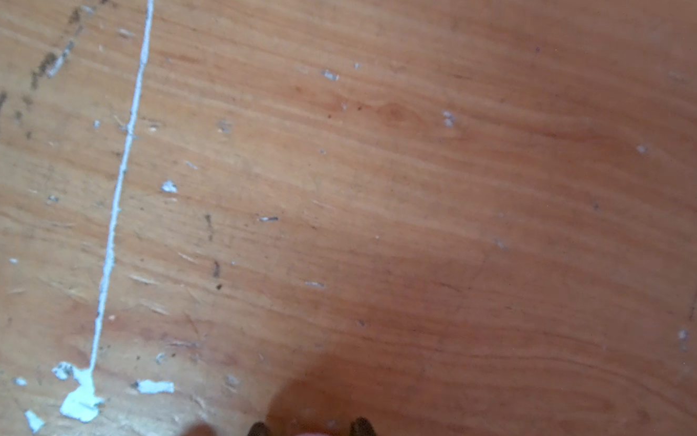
Query: Distance from the spot at [3, 388] to the spot at [38, 126] (centimeters)?
Result: 7 centimeters.
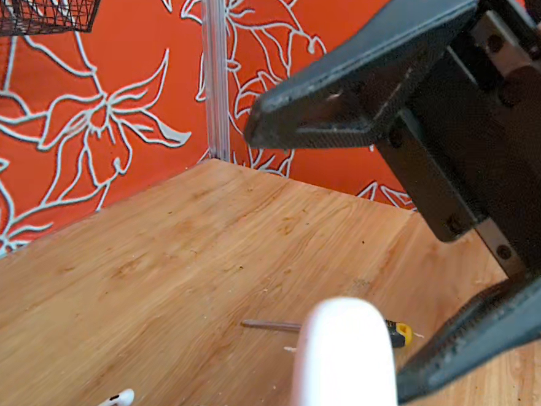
Query: Distance from the spot at [270, 320] to the spot at [446, 347] (centimeters)?
Result: 41 centimeters.
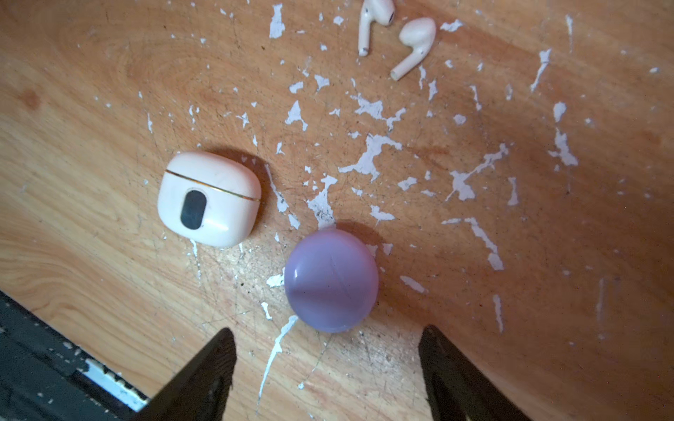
Query: Distance from the spot at [83, 234] to the spot at [50, 118] (centimeters)?
Result: 8 centimeters.
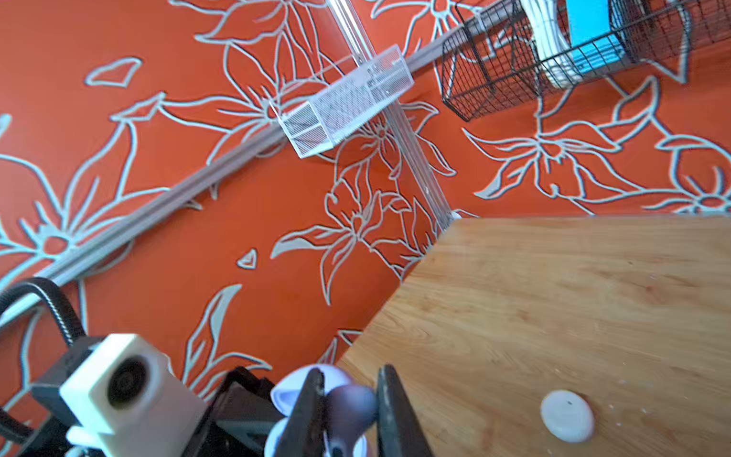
Query: Distance from the spot at [457, 337] to the spot at [152, 389] (centimeters)?
Result: 48 centimeters.
